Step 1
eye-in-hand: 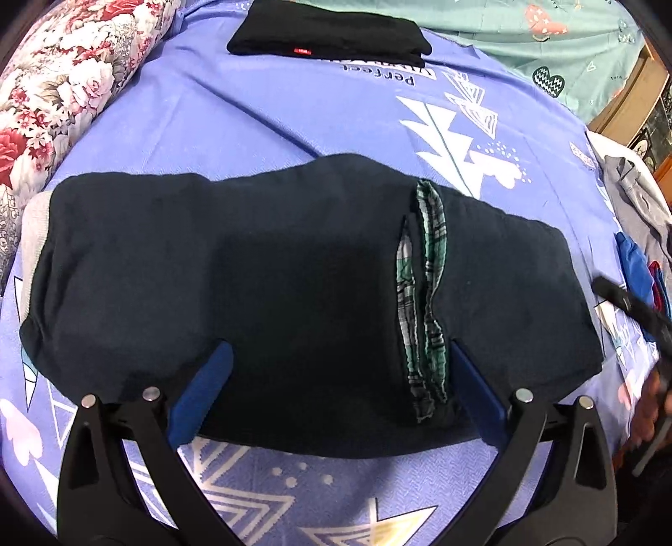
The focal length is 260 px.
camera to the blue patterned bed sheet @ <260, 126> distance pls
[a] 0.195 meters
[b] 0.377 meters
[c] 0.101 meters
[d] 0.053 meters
a
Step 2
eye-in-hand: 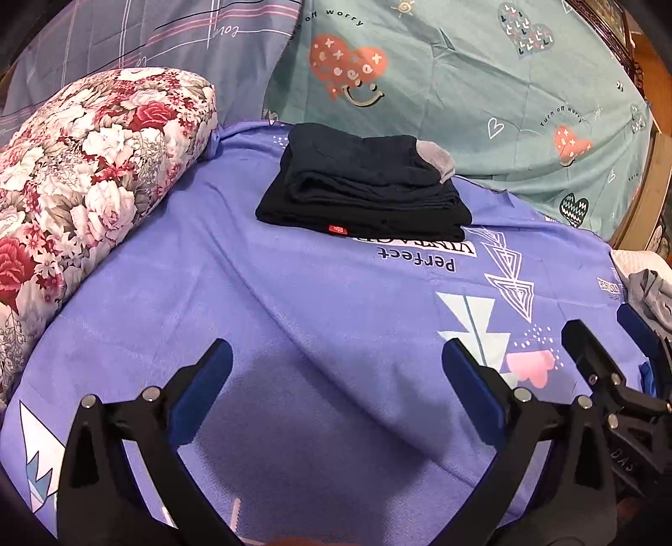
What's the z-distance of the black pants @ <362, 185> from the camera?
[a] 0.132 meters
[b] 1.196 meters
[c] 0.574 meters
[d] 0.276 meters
d
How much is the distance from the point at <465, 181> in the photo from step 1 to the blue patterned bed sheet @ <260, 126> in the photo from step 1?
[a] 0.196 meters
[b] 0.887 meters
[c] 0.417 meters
a
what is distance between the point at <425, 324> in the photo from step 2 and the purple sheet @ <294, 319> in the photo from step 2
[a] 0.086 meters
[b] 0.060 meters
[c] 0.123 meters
c
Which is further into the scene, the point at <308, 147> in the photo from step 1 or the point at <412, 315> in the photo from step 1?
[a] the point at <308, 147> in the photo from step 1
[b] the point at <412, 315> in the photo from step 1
a
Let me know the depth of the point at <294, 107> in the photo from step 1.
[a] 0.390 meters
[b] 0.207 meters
b
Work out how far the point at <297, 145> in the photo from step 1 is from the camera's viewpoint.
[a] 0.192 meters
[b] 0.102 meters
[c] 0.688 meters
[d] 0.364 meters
a
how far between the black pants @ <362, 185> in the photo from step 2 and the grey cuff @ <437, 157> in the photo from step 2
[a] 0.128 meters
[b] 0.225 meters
a
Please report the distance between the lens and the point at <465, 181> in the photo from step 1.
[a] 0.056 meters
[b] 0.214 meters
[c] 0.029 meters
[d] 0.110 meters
b
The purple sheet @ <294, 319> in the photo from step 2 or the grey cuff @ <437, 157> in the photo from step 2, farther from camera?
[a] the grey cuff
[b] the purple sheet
a
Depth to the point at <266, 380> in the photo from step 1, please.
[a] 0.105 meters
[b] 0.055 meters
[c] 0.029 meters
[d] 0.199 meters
a
